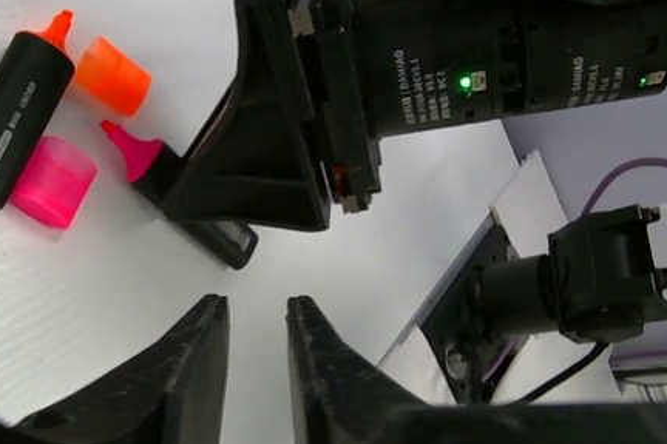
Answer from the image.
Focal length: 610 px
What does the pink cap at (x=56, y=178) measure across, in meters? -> Approximately 0.025 meters.
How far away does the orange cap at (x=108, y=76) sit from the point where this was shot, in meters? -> Its depth is about 0.273 meters.
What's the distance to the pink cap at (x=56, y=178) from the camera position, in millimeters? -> Estimated at 241 millimeters.
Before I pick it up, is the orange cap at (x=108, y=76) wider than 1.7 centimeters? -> Yep
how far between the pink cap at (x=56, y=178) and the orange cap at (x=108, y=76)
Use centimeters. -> Close to 6.0 centimeters.
